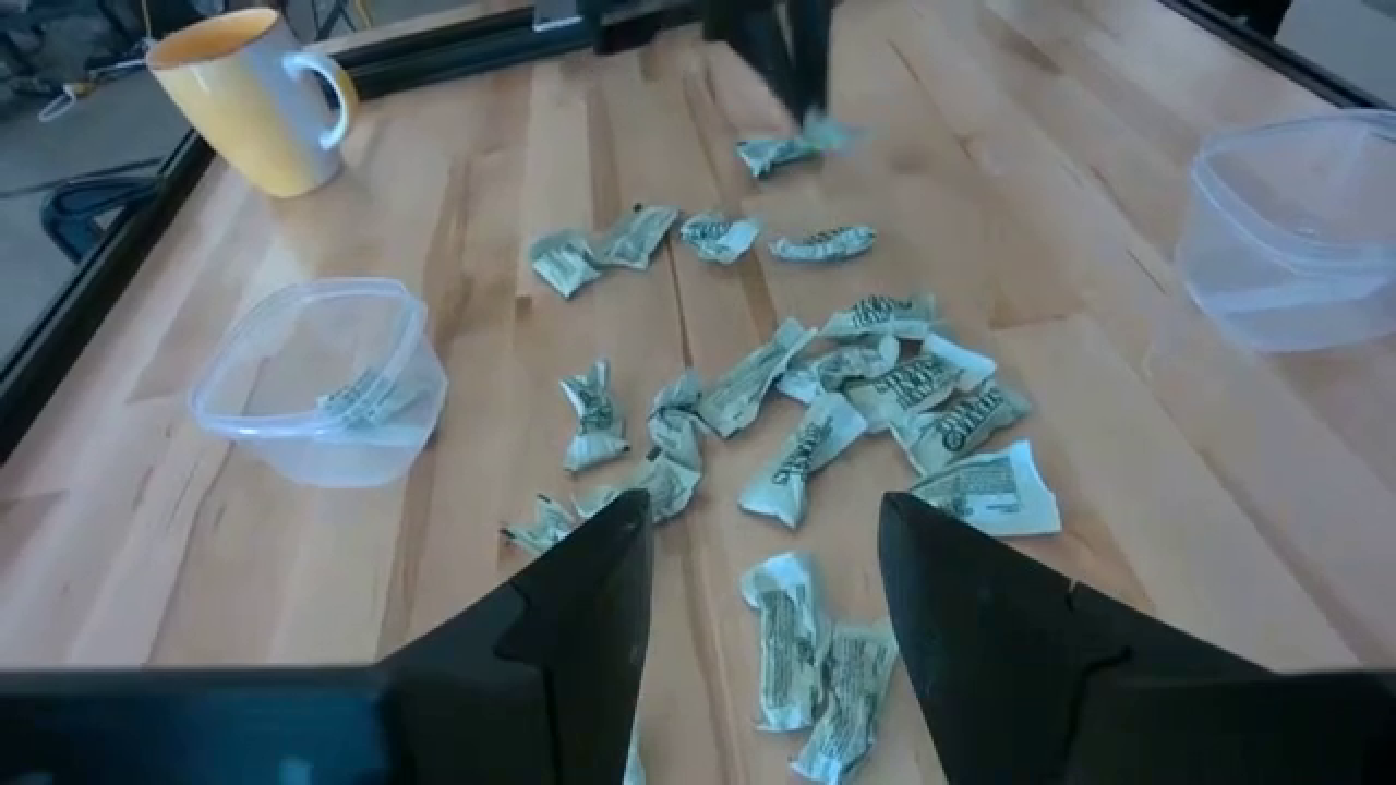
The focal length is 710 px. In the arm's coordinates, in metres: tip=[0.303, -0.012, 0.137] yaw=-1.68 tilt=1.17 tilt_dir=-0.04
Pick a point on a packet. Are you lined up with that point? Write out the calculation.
Packet: pixel (832, 426)
Where the gripper would land, going straight down: below the picture
Gap right in the picture ~ 0.020 m
Gap up in the picture ~ 0.127 m
Picture right, in the arm's axes = (cos(yaw), sin(yaw)) = (cos(-1.68), sin(-1.68)) = (-0.109, -0.994)
Picture up, in the arm's axes = (-sin(yaw), cos(yaw)) = (0.994, -0.109)
Move = gap right * picture right + gap up * picture up = 0.020 * (-0.109, -0.994) + 0.127 * (0.994, -0.109) = (0.124, -0.034) m
Goal = tip + move = (0.303, -0.012) + (0.124, -0.034) = (0.427, -0.046) m
Distance to move = sqrt(0.124**2 + (-0.034)**2) = 0.129 m
Lined up (within 0.02 m)? 0.129 >= 0.02, so no
